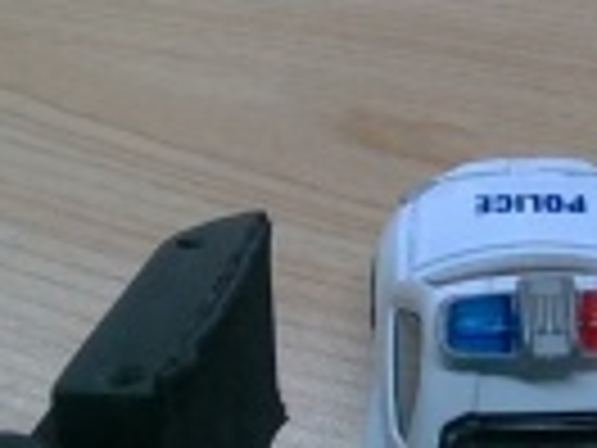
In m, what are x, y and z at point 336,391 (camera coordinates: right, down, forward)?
(0.006, 0.023, 0.137)

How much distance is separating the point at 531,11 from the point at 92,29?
77mm

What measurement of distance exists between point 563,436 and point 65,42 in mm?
120

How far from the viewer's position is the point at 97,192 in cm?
16.1

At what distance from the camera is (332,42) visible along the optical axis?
17.1cm

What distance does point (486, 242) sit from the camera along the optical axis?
11.9 centimetres

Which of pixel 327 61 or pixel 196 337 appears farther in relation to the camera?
pixel 327 61

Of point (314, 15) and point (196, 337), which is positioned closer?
point (196, 337)

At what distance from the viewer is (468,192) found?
12.7cm

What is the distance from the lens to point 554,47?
162mm

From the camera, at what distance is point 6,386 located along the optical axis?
0.479ft

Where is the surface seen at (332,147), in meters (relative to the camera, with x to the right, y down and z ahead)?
(0.006, -0.012, 0.159)

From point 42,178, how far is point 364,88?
54 millimetres

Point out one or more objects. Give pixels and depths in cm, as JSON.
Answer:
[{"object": "white toy police car", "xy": [544, 436], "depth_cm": 9.6}]

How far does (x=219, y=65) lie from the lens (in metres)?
0.172

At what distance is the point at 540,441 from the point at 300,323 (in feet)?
0.173

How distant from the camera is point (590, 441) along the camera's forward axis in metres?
0.096
